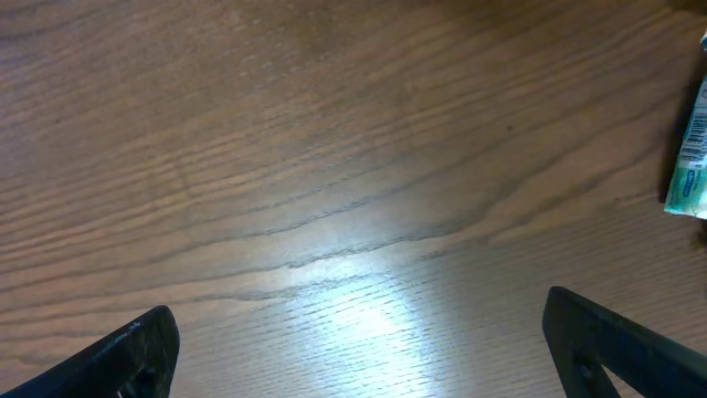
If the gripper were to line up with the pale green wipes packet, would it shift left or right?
right
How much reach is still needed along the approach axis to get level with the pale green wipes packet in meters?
0.108
